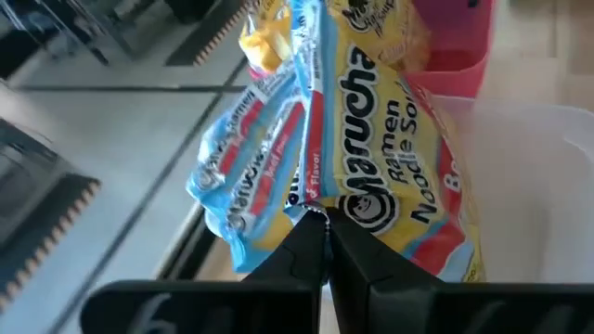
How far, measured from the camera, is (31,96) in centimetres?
332.1

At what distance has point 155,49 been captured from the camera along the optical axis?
292.8 centimetres

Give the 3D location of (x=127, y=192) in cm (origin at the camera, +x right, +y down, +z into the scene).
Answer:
(-101.2, 13.4, 176.4)

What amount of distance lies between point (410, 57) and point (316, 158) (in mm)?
187

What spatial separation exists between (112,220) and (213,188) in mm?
1847

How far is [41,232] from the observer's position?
1.830 meters

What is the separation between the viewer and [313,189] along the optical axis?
0.100m

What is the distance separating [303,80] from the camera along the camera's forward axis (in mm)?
118

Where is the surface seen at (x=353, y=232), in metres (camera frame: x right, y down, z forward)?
(0.015, 0.017, 0.083)

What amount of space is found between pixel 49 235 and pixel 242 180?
224.1 centimetres

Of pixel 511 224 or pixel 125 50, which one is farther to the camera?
pixel 125 50

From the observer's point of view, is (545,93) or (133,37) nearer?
(545,93)

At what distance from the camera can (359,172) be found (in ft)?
0.346

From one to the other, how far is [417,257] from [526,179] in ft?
0.464

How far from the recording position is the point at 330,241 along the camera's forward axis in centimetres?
8.8

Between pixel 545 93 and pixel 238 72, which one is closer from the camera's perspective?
pixel 545 93

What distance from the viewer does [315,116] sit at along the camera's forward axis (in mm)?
108
